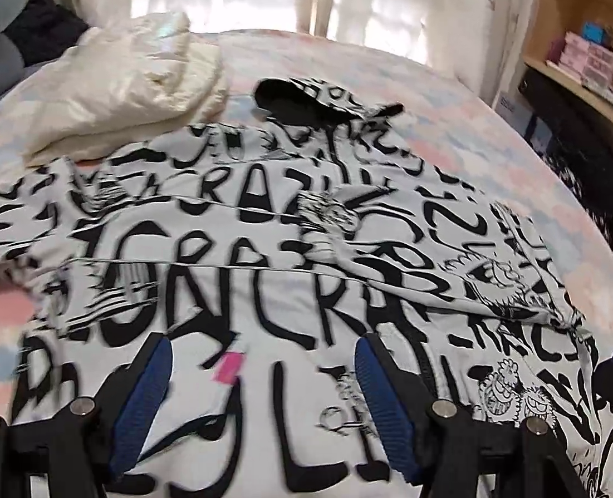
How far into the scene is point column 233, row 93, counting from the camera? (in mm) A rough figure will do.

Roughly 652 mm

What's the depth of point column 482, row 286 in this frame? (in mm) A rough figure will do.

Roughly 366 mm

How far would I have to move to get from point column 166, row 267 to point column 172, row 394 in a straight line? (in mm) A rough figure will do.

Roughly 120 mm

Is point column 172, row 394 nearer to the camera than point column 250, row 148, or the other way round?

Point column 172, row 394

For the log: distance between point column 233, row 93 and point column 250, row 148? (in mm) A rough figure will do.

Roughly 250 mm

